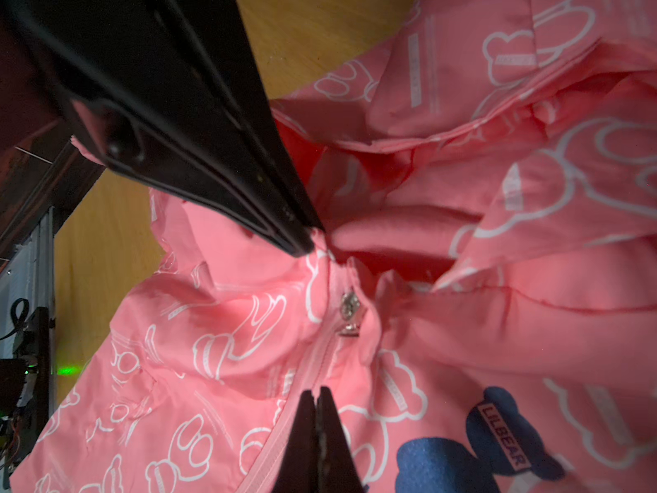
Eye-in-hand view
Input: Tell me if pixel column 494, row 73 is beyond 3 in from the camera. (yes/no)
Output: yes
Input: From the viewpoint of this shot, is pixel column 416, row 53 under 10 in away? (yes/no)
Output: yes
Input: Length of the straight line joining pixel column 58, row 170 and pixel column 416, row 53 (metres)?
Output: 0.613 m
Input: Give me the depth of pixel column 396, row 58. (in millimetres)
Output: 161 mm
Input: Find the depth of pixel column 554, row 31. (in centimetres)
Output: 13.5 cm
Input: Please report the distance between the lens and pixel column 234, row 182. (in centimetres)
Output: 7.7 cm
